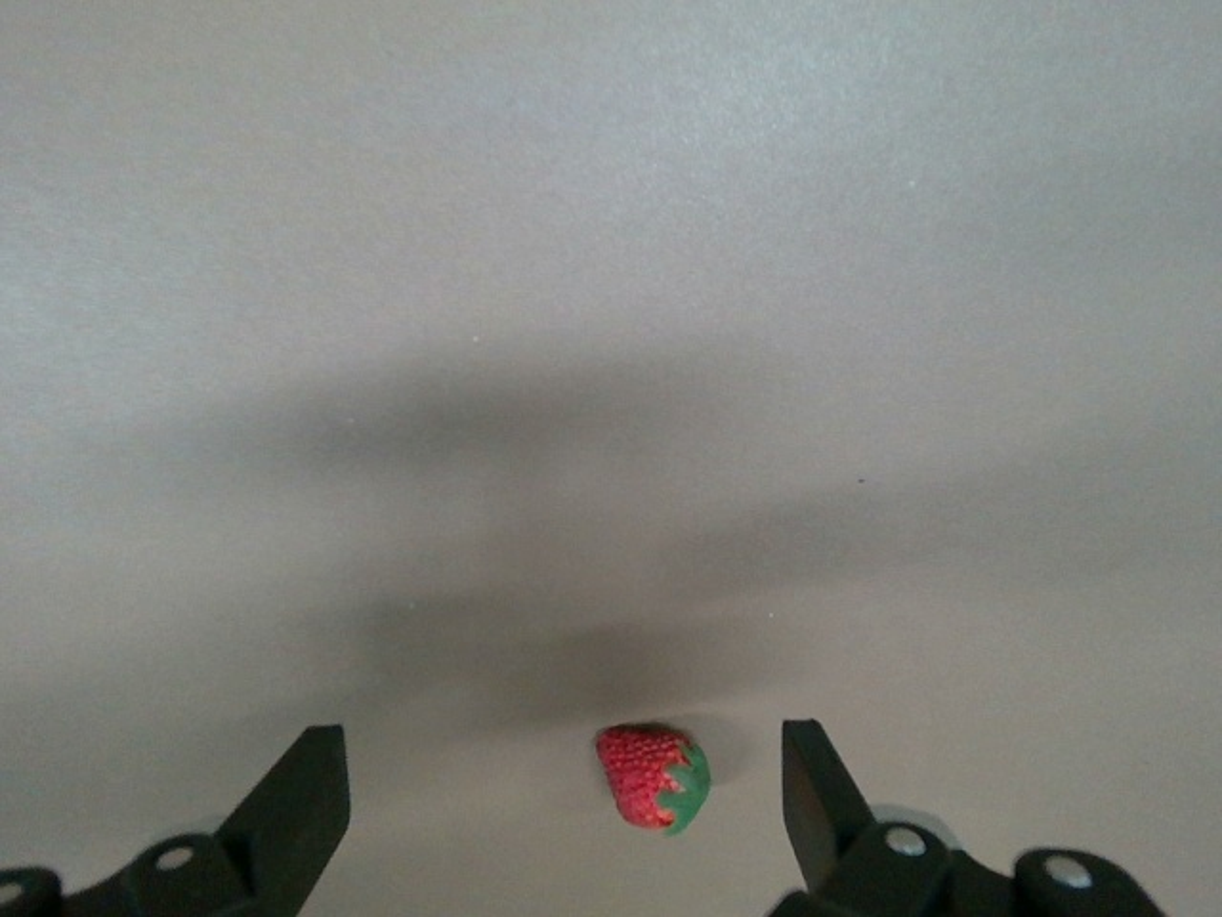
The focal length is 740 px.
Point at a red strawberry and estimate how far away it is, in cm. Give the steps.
Pixel: (655, 765)
Opposite edges: (640, 725), (679, 830)
Size in the image = sqrt((679 - 640)^2 + (830 - 725)^2) = 112 px
True size ≈ 3.4 cm
Distance = focal length * true size / size in the image = 740 * 3.4 / 112 = 22.5 cm
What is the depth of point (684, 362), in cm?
21.6
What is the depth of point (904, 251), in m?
0.207
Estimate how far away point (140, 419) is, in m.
0.223
